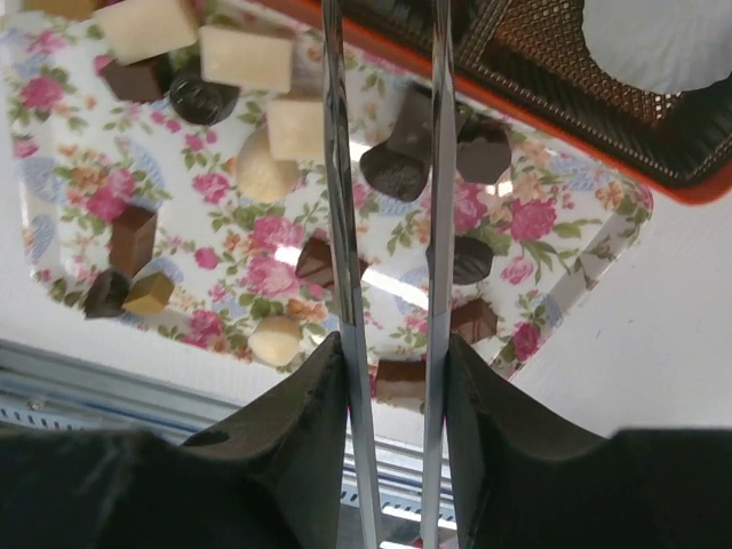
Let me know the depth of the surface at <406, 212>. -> 258 millimetres
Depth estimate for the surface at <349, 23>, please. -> 157 millimetres
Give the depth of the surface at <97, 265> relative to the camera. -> 312 millimetres
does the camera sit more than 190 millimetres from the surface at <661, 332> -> yes
